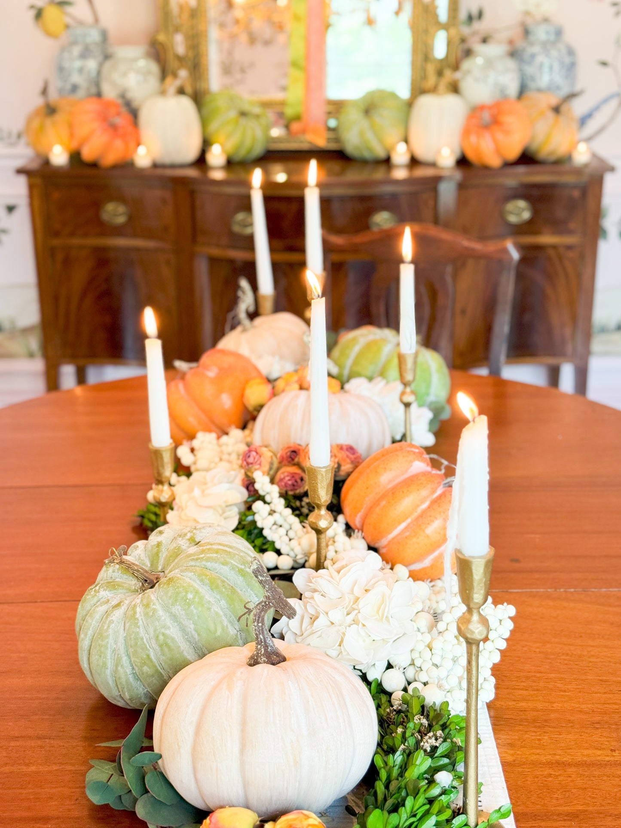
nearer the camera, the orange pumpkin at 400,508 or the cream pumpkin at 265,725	the cream pumpkin
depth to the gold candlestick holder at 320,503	5 feet
